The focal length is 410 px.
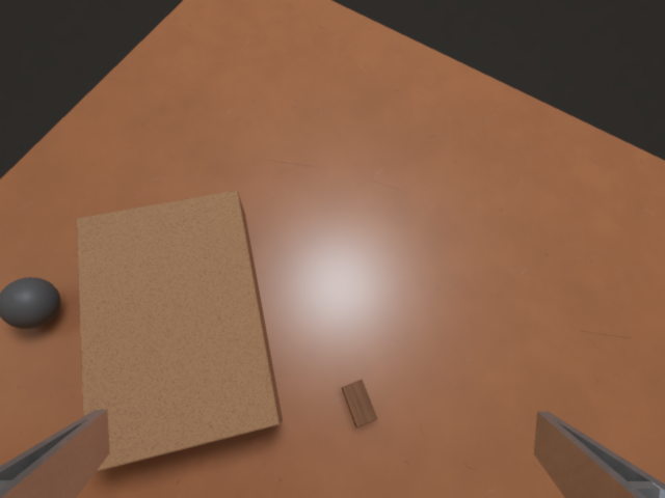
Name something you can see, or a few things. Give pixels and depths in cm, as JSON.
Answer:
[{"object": "ball", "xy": [29, 303], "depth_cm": 32.4}, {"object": "block", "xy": [358, 404], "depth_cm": 34.1}, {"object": "box", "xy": [173, 327], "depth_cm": 31.4}]

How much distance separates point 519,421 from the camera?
0.354 m

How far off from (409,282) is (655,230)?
26.9cm

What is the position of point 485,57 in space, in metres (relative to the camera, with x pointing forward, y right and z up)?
(1.442, 0.539, 0.674)

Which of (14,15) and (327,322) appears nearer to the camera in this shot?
(327,322)

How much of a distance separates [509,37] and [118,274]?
5.295 feet

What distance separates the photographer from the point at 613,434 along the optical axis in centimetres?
35.5

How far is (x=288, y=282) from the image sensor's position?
0.383m

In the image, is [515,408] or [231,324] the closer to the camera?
[231,324]

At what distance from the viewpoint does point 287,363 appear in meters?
0.358

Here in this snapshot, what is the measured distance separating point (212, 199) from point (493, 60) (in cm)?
141.7

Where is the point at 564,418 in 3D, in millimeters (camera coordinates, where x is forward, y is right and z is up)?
(357, 202, -148)

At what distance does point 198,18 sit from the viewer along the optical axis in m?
0.487

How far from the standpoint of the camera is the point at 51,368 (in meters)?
0.345

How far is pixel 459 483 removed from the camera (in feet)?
1.097

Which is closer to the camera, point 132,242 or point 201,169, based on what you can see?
point 132,242

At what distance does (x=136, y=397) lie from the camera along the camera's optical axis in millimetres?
296

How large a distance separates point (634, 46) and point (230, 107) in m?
1.720
